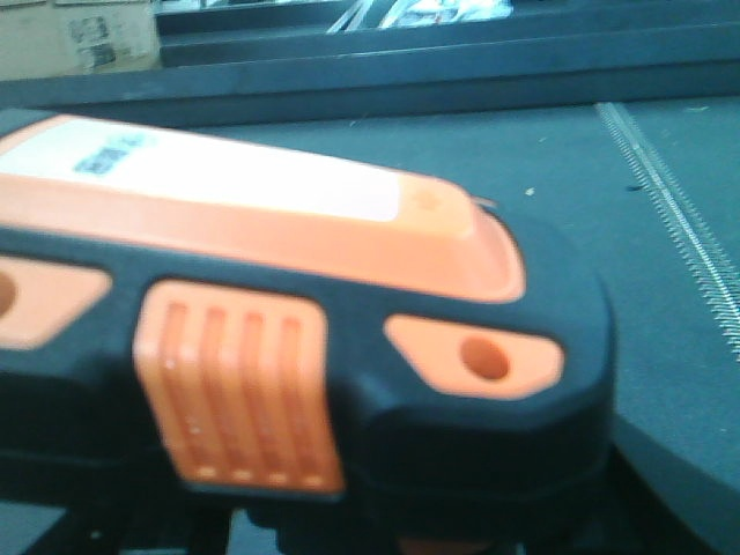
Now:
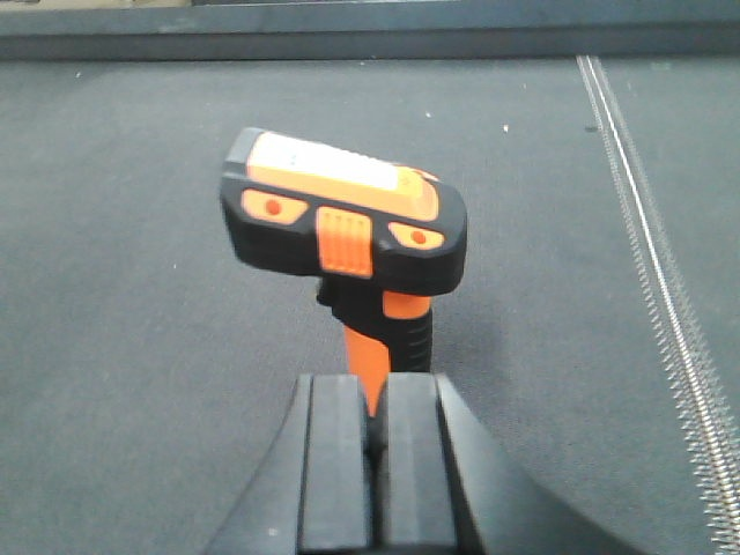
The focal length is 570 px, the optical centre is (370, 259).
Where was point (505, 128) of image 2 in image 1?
[531, 192]
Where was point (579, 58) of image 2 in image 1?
[601, 105]
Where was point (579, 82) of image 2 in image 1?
[607, 133]
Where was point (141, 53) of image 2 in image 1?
hidden
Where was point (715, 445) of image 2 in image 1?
out of view
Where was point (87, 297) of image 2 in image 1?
hidden
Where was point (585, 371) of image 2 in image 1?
out of view
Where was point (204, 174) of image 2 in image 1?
hidden
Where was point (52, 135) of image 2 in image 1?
out of view
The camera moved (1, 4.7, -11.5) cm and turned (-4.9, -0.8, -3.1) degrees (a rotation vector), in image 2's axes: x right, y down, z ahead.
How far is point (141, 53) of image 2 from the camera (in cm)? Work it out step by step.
Same point in image 1: hidden, so can't triangulate
Estimated depth: about 90.3 cm
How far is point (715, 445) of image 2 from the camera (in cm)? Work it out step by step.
Same point in image 1: out of view, so can't triangulate
Estimated depth: about 32.2 cm
